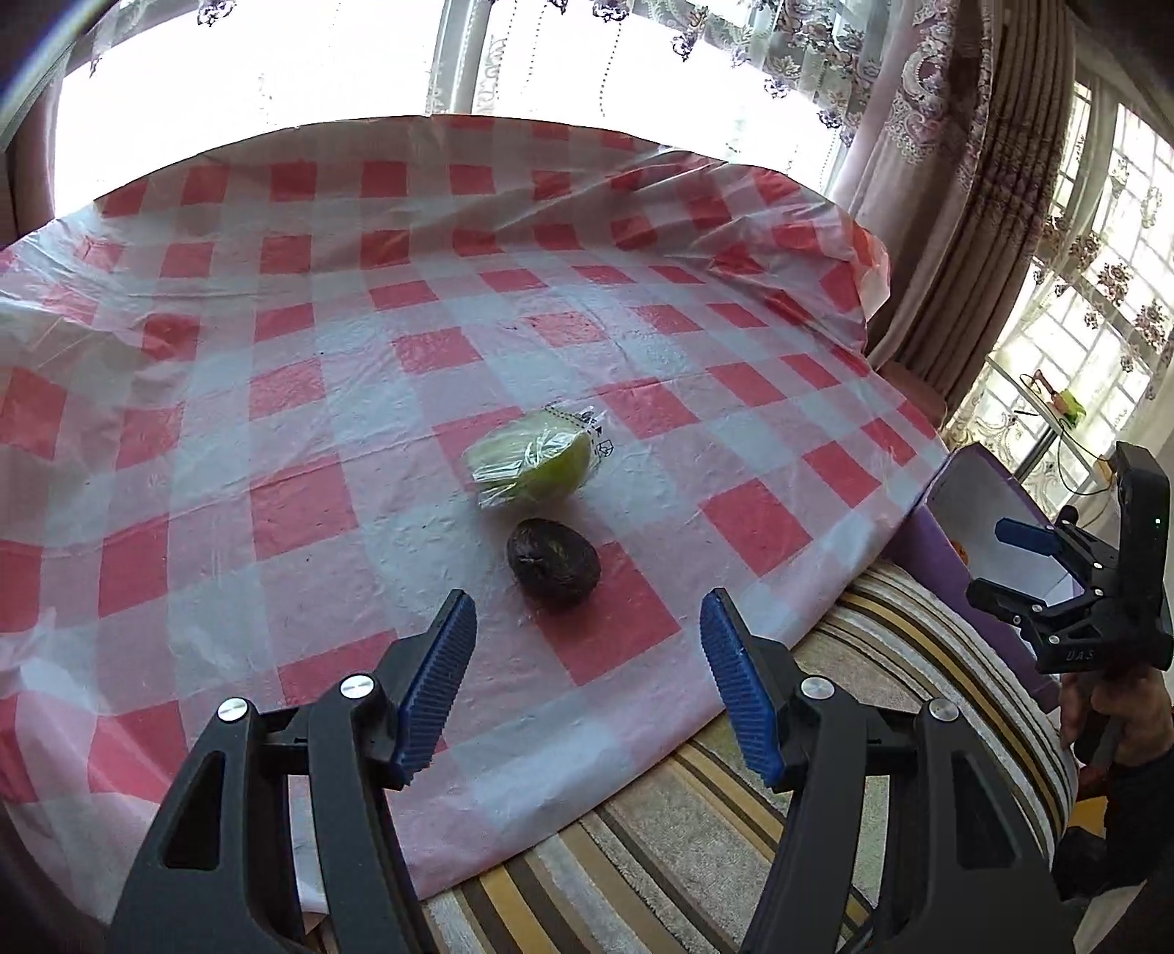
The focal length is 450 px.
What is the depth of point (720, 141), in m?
0.693
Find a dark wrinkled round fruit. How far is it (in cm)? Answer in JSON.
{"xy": [552, 561], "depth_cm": 17.9}
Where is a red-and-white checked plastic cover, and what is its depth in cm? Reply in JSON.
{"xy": [258, 356], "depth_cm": 27.1}
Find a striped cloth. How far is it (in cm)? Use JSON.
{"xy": [666, 869], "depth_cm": 11.0}
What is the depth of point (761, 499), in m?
0.267
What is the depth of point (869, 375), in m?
0.454
